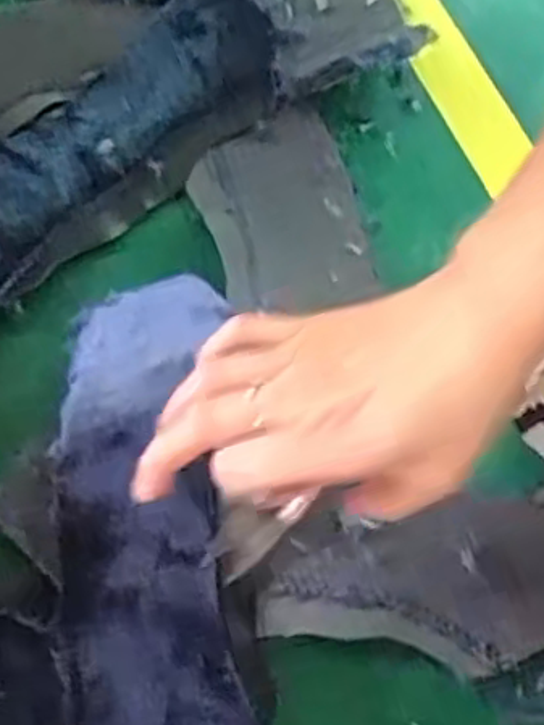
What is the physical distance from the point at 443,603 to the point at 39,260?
293 mm

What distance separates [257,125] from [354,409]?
11.80 inches

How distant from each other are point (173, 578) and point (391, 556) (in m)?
0.11

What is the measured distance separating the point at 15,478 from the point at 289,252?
205 millimetres

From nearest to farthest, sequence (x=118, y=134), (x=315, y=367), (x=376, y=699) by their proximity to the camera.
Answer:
(x=315, y=367)
(x=376, y=699)
(x=118, y=134)

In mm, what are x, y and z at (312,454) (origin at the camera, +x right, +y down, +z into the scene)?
(15, 36, 358)

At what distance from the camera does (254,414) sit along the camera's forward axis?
369mm

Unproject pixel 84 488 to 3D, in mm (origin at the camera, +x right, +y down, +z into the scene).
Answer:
(-92, 62, 448)

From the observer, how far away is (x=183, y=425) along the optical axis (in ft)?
1.24

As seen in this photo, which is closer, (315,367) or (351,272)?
(315,367)

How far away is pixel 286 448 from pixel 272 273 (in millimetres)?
190

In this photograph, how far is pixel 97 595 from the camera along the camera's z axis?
430mm

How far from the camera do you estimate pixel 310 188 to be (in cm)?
59.5

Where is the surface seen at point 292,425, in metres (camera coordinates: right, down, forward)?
(0.008, 0.025, 0.362)

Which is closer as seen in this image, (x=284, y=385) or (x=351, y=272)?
(x=284, y=385)

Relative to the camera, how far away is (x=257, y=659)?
0.45m

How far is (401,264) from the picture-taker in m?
0.58

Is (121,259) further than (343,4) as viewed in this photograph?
No

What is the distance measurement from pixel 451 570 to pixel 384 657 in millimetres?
57

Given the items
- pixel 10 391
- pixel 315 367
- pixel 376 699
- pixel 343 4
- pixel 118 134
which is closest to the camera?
pixel 315 367

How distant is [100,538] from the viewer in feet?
1.43

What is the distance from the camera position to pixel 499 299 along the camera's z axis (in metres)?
0.35

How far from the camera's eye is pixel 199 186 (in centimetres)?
57.7
